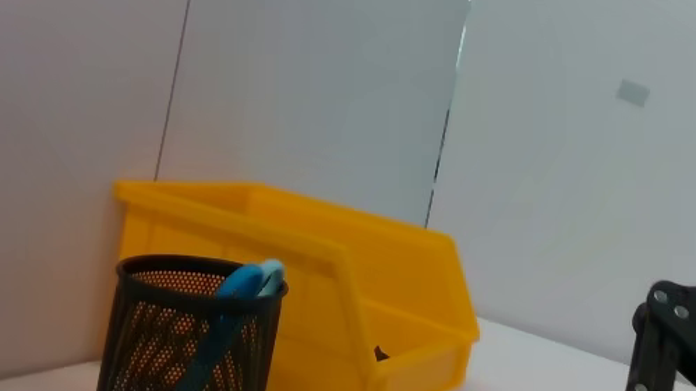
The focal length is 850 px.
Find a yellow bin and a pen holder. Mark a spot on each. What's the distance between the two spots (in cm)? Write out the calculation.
Yellow bin: at (360, 326), depth ≈ 47.2 cm
Pen holder: at (179, 366), depth ≈ 38.8 cm
Difference in the image plane ≈ 7.5 cm
Depth difference = 47.2 - 38.8 = 8.4 cm
Distance = sqrt(difference in the image plane^2 + depth difference^2) = sqrt(7.5^2 + 8.4^2) = 11.3 cm
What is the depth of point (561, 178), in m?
0.89
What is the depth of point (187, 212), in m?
0.53
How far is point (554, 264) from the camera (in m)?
0.89
